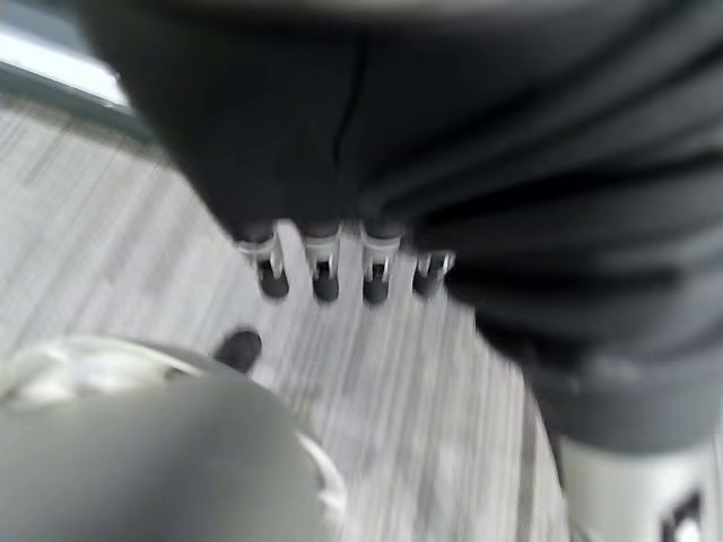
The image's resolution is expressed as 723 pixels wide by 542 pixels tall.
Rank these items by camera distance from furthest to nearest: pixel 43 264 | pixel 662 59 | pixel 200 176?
pixel 43 264, pixel 200 176, pixel 662 59

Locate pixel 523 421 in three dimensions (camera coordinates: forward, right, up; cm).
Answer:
(70.4, 30.3, -25.9)

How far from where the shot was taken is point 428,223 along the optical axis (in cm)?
7.8

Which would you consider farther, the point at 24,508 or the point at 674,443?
the point at 24,508

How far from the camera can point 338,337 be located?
63.1 centimetres

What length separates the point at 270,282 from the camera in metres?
0.188

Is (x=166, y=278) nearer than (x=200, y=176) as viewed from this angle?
No

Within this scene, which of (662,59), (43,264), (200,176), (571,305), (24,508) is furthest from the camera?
(43,264)

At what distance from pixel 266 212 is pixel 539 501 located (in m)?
0.792

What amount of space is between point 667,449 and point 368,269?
12.3 centimetres

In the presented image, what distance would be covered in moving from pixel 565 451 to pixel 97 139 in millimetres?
736

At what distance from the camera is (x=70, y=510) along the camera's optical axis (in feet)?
0.466

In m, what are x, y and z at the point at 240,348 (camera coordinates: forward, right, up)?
(0.565, -0.208, -0.092)

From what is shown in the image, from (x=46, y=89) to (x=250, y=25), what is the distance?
29.86 inches

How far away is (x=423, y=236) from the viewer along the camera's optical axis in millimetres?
82

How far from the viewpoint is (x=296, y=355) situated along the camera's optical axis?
0.606 metres

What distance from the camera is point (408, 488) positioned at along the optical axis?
2.068ft

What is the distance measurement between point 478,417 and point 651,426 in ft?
2.194

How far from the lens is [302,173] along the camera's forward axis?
0.079 meters

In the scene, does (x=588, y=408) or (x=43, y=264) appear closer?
(x=588, y=408)

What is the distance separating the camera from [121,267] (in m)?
0.552

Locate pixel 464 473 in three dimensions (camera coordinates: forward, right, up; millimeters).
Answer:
(668, 177, -343)
